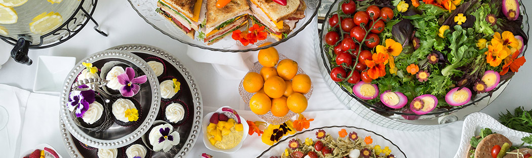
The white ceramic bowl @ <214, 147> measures 4 inches across.
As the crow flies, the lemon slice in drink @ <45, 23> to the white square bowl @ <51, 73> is 8 inches.
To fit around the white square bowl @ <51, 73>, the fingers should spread 3 inches.
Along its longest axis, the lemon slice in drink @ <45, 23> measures 3 inches.
